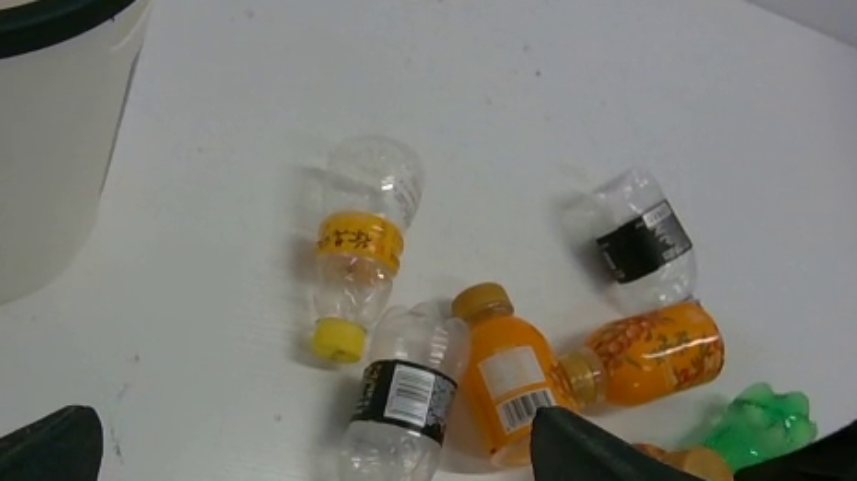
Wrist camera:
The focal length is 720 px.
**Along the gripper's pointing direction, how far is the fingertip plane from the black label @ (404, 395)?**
Approximately 15.7 cm.

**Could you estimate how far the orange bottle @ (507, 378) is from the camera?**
Approximately 43.7 cm.

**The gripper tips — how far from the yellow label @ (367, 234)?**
Approximately 30.7 cm.

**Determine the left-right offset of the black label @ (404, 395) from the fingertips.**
Right 4.2 cm.

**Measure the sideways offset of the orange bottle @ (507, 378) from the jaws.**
Right 10.6 cm.

